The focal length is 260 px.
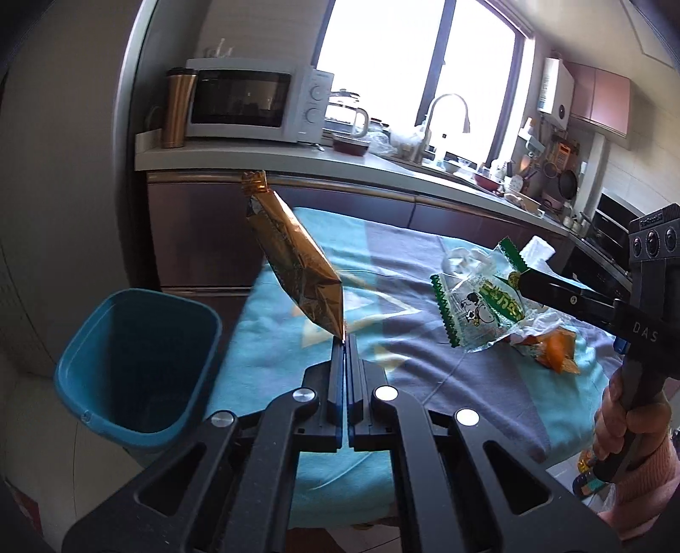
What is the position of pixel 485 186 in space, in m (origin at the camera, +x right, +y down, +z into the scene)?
(0.759, -0.477, 1.188)

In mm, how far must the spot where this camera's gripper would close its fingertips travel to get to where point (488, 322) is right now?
90

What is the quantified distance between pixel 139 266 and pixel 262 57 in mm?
908

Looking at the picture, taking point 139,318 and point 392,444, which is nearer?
point 392,444

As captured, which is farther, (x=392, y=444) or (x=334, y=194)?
(x=334, y=194)

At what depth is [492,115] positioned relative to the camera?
4.475 feet

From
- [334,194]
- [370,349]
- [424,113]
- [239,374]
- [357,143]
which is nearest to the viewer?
[239,374]

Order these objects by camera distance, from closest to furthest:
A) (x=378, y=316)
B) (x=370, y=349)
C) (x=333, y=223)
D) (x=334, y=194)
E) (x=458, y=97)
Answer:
1. (x=370, y=349)
2. (x=378, y=316)
3. (x=333, y=223)
4. (x=334, y=194)
5. (x=458, y=97)

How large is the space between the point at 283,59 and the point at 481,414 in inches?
48.38

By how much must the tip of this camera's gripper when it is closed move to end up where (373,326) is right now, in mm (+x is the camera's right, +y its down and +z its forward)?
(31, 15, 127)

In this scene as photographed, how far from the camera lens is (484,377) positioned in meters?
0.225

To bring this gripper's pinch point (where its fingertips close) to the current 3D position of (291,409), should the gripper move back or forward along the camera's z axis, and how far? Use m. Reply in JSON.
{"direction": "back", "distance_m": 0.061}

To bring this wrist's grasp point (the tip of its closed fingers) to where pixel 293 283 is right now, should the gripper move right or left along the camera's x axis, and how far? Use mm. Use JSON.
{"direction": "left", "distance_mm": 23}

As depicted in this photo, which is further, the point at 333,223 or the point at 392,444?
the point at 333,223

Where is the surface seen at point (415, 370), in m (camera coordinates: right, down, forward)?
(0.067, 0.085, 0.220)

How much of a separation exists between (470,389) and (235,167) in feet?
1.921

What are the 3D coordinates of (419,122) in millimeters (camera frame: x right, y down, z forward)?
(440, -868, 1260)

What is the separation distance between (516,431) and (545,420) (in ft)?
0.183

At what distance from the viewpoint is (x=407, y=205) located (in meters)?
0.726

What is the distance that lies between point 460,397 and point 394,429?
0.568ft

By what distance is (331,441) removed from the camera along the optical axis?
0.215 feet

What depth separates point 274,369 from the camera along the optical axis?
0.189 metres

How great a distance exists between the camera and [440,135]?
1207 millimetres

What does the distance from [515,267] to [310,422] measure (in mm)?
156

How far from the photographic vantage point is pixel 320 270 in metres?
0.119

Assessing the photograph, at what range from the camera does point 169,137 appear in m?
0.457

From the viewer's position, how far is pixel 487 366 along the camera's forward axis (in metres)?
0.240
